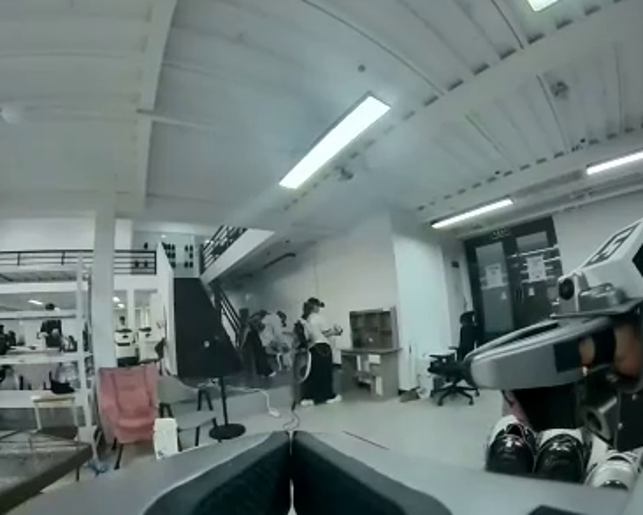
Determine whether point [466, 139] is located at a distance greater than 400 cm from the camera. No
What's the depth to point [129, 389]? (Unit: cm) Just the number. 208.6
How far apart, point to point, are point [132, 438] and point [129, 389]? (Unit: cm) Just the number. 55.2
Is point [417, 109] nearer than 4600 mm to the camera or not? Yes
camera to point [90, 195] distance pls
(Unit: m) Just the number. 2.467
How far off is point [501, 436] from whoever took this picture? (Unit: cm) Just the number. 127.9
